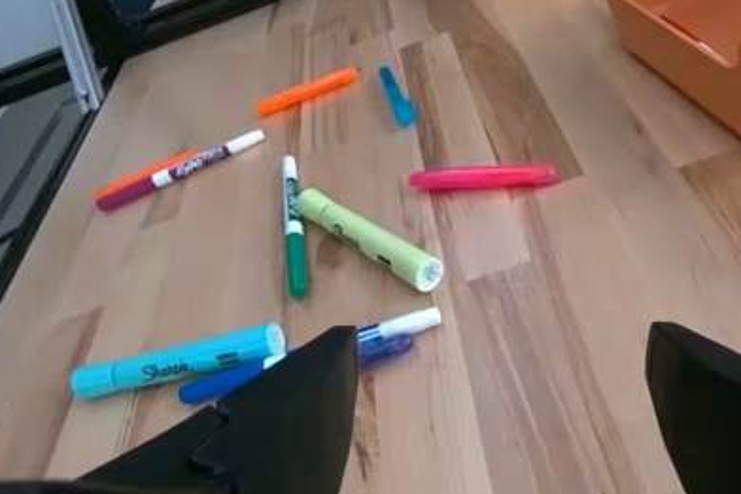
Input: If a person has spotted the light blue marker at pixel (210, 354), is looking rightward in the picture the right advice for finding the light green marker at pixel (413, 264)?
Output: yes
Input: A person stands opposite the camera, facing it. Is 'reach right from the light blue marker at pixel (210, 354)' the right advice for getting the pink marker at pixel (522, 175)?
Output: no
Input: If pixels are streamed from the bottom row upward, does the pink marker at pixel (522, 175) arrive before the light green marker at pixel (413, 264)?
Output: no
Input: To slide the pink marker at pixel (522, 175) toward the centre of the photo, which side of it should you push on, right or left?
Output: right
